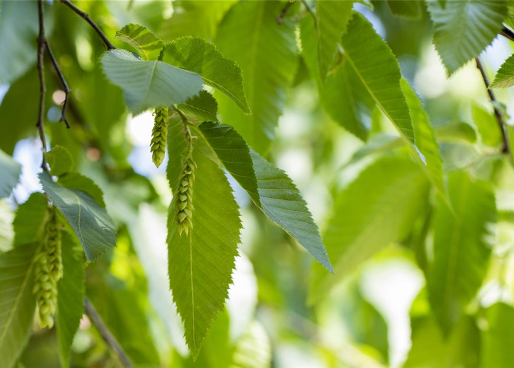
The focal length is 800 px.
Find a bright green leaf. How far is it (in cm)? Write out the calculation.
Pixel: (460, 246)
Endpoints: (445, 332), (472, 179)
Span in pixels = sqrt((472 - 445)**2 + (332 - 179)**2) = 155 px
True span ~ 8.7 cm
Distance from the camera = focal length * true span / span in pixels = 800 * 8.7 / 155 = 44.9 cm
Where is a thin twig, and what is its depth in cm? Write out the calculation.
Pixel: (497, 110)
Endpoints: (477, 56), (508, 152)
Span in pixels = sqrt((508 - 477)**2 + (152 - 56)**2) = 101 px
True span ~ 5.2 cm
Distance from the camera = focal length * true span / span in pixels = 800 * 5.2 / 101 = 41.2 cm
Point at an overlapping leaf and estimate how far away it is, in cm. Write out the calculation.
Pixel: (202, 249)
Endpoints: (194, 357), (204, 144)
Span in pixels = sqrt((204 - 194)**2 + (357 - 144)**2) = 213 px
True span ~ 8.2 cm
Distance from the camera = focal length * true span / span in pixels = 800 * 8.2 / 213 = 30.8 cm
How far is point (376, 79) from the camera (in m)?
0.337
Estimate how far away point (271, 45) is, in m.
0.390
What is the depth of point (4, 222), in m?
0.369
